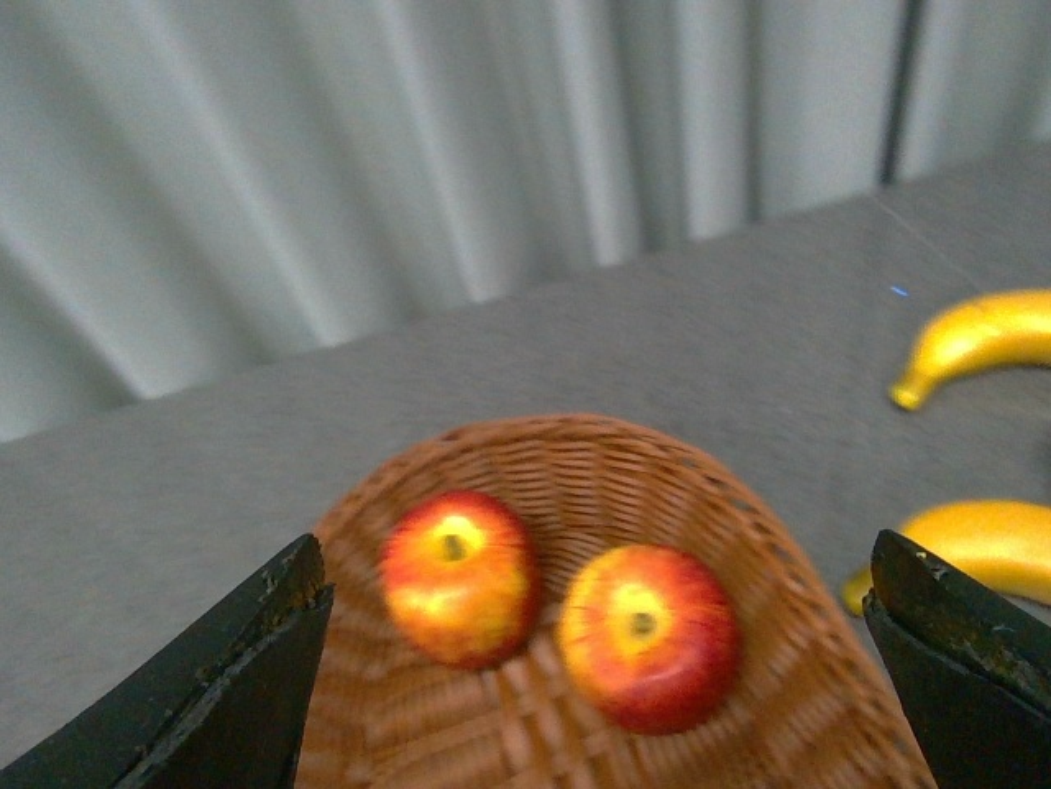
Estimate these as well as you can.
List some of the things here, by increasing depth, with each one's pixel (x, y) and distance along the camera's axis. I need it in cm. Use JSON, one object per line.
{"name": "brown wicker basket", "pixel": [808, 707], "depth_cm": 23.5}
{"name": "red yellow apple", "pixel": [647, 635], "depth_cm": 23.9}
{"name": "red yellow apple", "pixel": [458, 571], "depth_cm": 26.9}
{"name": "yellow banana", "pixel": [1002, 544], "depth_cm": 27.6}
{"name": "yellow banana", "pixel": [972, 336], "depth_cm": 36.5}
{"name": "light gray curtain", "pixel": [192, 191], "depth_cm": 48.0}

